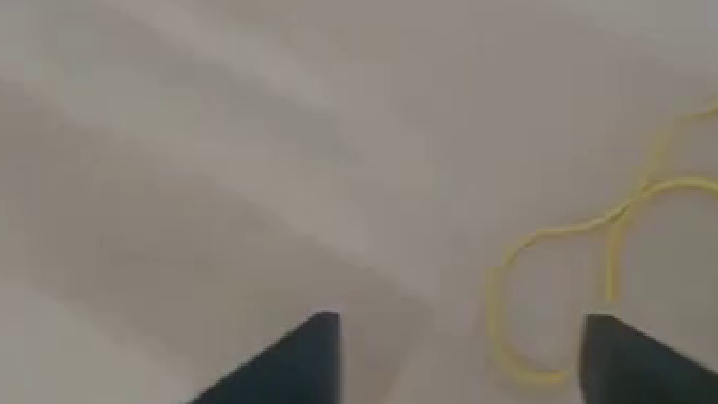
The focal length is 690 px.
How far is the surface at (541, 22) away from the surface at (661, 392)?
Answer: 152 mm.
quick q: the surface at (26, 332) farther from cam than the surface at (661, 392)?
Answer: Yes.
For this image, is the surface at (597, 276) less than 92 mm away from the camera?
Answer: No.
